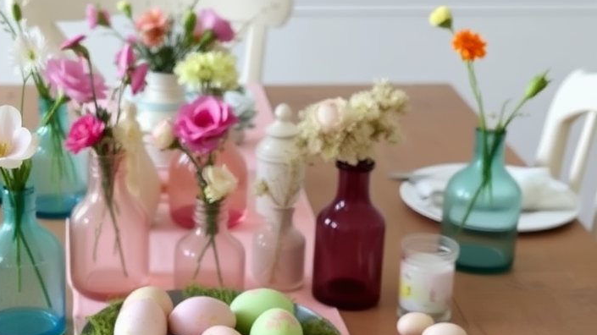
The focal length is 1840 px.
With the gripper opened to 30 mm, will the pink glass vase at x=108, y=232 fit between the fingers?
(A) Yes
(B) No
B
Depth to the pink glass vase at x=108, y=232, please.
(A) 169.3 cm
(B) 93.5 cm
A
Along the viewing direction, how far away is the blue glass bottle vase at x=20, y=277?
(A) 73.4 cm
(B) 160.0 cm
B
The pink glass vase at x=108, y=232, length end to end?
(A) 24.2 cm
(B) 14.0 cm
B
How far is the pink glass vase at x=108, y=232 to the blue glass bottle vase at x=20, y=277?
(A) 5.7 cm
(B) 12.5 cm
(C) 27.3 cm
B
